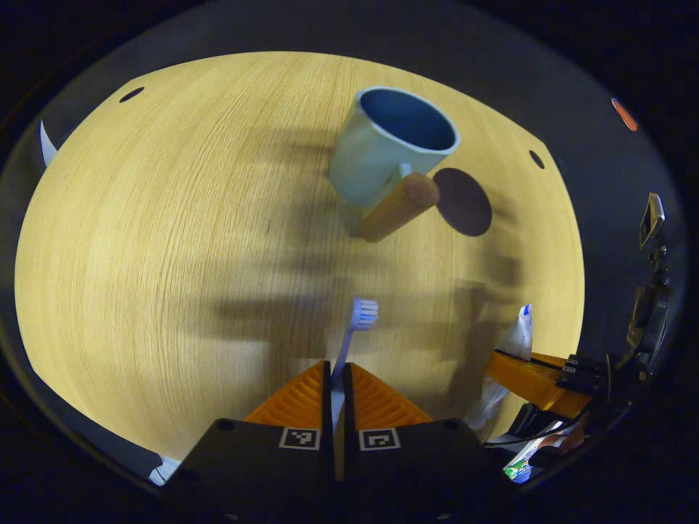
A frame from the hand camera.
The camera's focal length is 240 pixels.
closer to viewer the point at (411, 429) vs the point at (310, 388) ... the point at (411, 429)
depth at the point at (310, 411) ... 3.1 inches
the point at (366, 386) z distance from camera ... 4.0 inches
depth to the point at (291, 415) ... 2.9 inches
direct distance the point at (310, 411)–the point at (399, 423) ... 1.5 inches
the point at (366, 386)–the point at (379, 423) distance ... 1.3 inches
